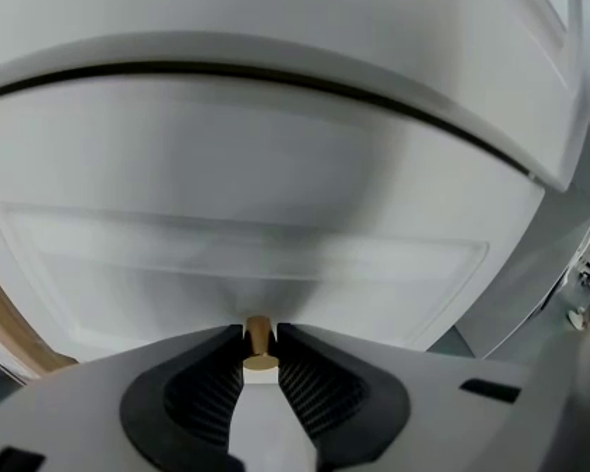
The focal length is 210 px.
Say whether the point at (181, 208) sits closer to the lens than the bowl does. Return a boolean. no bowl visible
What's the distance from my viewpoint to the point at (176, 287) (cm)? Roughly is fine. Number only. 9
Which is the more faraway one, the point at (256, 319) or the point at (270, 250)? point at (256, 319)
